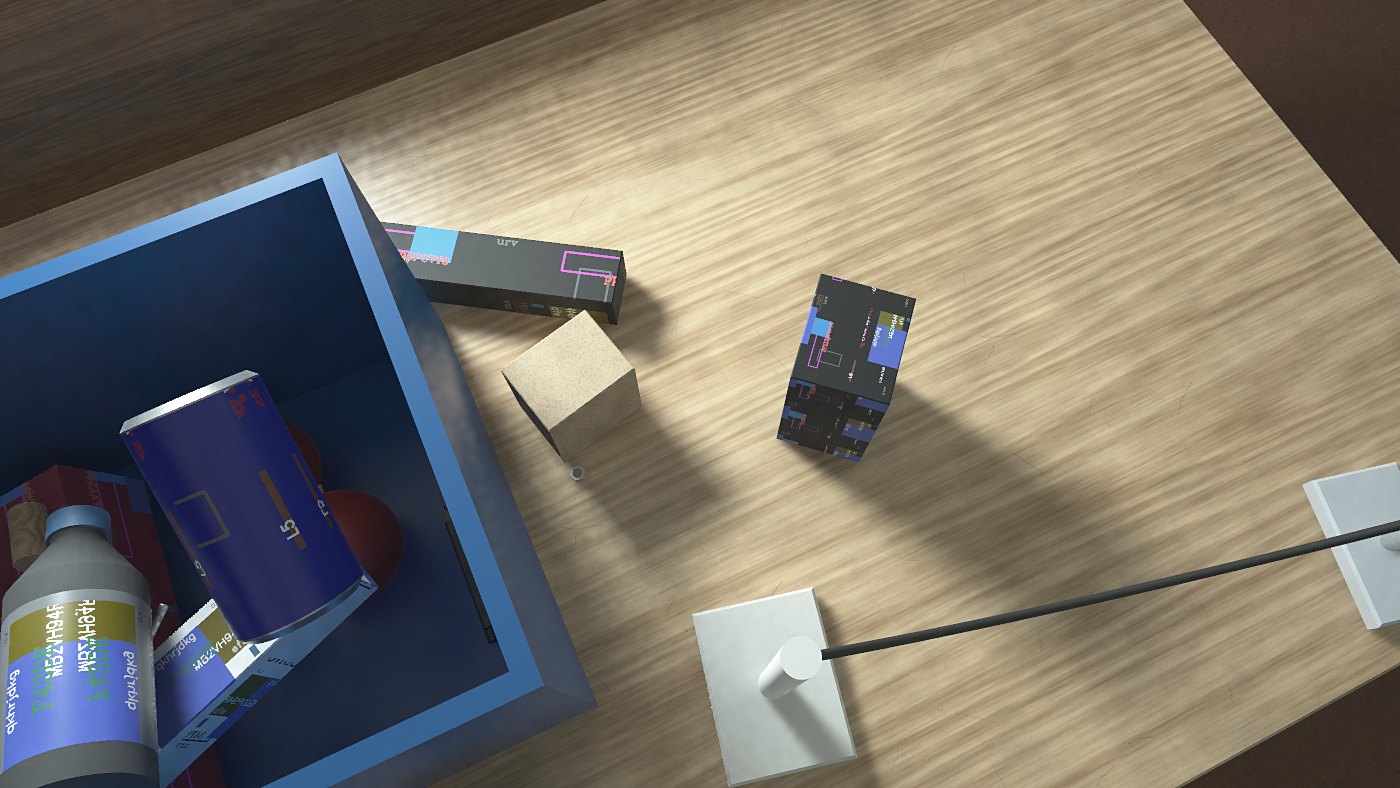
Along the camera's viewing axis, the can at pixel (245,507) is 44.4 centimetres out.
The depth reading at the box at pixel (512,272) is 68.6 centimetres.
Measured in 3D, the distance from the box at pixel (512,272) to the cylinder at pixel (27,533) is 33.4 centimetres.
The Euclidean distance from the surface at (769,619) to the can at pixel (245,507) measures 32.7 centimetres.
